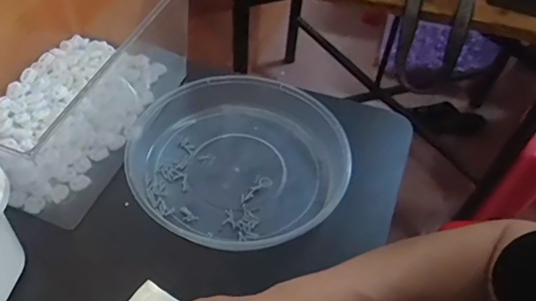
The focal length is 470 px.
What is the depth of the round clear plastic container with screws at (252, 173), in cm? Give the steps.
Opposite edges: (124, 162), (351, 162)
Real span ≈ 25.1 cm
Span in pixels = 351 − 124 = 227 px
Distance = focal length × real span / span in pixels = 470 × 25.1 / 227 = 52.0 cm
